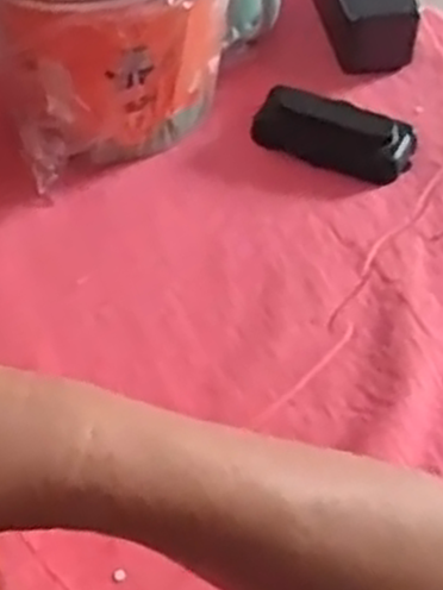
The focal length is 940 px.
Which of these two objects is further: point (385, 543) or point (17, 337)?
point (17, 337)

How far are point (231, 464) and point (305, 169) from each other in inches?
14.41

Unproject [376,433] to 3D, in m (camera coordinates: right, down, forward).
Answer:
(0.084, 0.076, 0.525)

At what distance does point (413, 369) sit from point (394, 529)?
0.215 m

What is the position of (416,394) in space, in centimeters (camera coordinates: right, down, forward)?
(10.7, 5.6, 53.7)

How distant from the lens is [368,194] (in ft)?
2.080

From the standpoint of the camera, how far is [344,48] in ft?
2.383

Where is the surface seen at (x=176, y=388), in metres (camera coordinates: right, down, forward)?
(-0.026, 0.054, 0.535)

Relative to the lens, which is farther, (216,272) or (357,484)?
(216,272)

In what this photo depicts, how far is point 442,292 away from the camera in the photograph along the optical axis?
0.587m

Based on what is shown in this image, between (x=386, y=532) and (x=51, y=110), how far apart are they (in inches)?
14.53

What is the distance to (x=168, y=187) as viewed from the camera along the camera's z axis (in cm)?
63.7

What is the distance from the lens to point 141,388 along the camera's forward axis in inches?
21.14

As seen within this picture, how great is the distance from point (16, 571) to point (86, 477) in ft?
0.664

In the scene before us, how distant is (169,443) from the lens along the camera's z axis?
1.006 ft

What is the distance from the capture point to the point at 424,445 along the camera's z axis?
1.711ft

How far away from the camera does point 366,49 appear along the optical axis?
0.699m

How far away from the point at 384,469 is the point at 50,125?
1.111 feet

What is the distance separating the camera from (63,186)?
0.640 meters

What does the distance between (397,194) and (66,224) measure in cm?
22.0
